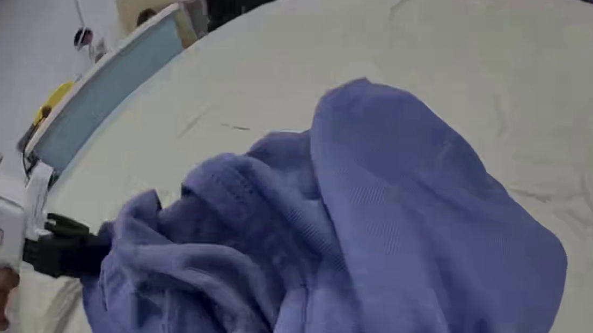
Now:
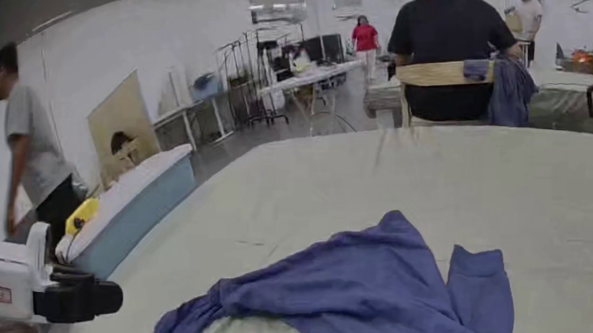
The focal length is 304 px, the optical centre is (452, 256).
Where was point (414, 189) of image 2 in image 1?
[437, 38]
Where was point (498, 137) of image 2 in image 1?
[591, 12]
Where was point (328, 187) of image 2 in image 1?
[310, 35]
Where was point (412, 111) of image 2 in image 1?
out of view
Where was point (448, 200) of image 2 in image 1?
[493, 61]
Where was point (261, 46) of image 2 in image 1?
out of view
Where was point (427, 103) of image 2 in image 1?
out of view
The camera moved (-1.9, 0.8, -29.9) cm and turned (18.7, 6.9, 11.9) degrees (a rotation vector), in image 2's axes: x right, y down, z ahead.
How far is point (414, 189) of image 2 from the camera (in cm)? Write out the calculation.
Same point in image 1: (437, 38)
Lens distortion: too large to triangulate
Depth ≈ 68.6 cm
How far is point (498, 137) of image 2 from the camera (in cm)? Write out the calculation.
Same point in image 1: (591, 12)
Lens distortion: too large to triangulate
Depth ≈ 93.1 cm
